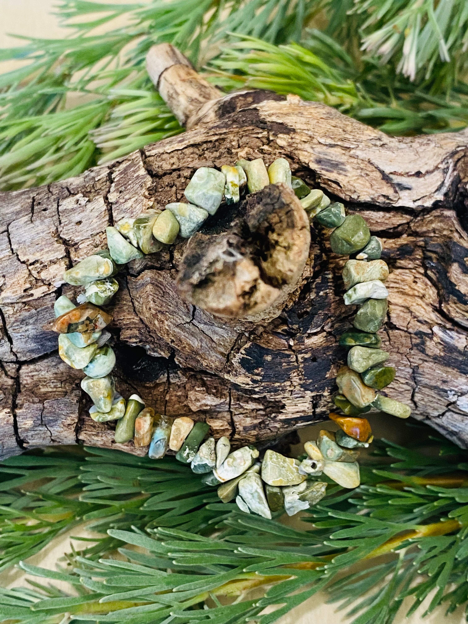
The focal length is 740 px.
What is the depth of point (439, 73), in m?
0.208
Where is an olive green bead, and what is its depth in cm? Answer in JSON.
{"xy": [128, 420], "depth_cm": 15.6}
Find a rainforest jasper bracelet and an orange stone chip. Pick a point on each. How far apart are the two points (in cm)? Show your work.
Rainforest jasper bracelet: at (187, 433), depth ≈ 15.7 cm
Orange stone chip: at (82, 320), depth ≈ 14.7 cm
Difference across the image ≈ 3.1 cm
Depth difference = 15.7 - 14.7 = 1.0 cm
Distance = √(difference across the image² + depth difference²) = √(3.1² + 1.0²) = 3.3 cm
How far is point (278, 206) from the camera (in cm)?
13.1
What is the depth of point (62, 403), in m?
0.160
